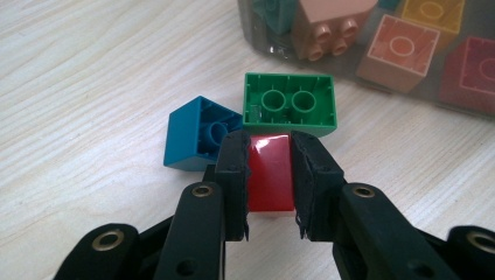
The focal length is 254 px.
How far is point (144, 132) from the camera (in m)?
0.157
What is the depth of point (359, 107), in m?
0.159
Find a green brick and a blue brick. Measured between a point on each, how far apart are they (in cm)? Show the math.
Green brick: pixel (290, 107), depth ≈ 13.9 cm
Blue brick: pixel (195, 135), depth ≈ 12.1 cm
Difference across the image ≈ 5.1 cm
Depth difference = 13.9 − 12.1 = 1.8 cm
Distance = √(difference across the image² + depth difference²) = √(5.1² + 1.8²) = 5.4 cm
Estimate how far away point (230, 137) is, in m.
0.105
